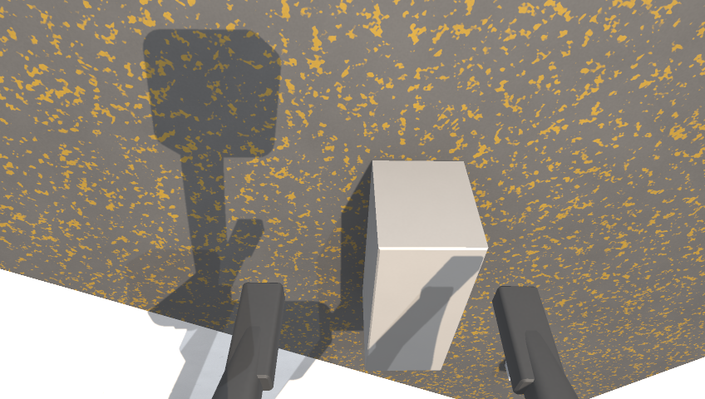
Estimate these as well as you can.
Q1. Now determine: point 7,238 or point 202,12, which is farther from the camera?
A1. Point 7,238.

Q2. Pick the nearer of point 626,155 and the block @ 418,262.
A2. The block @ 418,262.

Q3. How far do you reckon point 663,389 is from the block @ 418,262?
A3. 31.6 cm.

